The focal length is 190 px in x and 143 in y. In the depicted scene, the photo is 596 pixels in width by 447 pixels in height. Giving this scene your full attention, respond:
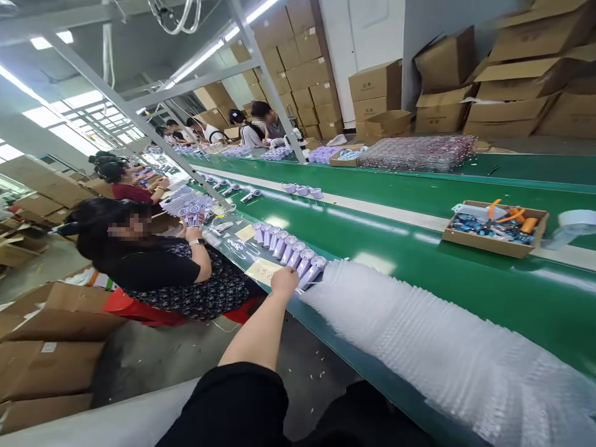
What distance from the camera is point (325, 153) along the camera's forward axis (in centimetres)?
142.1

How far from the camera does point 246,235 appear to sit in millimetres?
1035

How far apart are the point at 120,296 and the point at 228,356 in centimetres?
181.6

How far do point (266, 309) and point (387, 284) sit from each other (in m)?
0.320

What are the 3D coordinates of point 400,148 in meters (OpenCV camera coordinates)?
(0.575, -0.560, 1.105)

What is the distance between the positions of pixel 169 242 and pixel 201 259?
199 millimetres

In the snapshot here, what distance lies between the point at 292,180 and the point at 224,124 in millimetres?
2621

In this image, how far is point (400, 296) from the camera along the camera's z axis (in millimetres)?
487

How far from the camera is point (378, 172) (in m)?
1.132

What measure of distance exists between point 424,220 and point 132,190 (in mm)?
2433

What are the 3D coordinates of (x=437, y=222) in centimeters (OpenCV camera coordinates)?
(50.5, -0.7, 71.8)

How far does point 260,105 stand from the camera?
5.970 ft

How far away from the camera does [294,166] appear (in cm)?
173.9

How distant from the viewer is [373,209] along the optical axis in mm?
903

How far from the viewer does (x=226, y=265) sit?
3.399 feet

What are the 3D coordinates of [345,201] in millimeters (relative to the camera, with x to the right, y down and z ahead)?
(238, -146, 1000)

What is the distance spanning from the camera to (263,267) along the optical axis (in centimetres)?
79.2

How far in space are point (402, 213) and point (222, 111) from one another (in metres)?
3.819
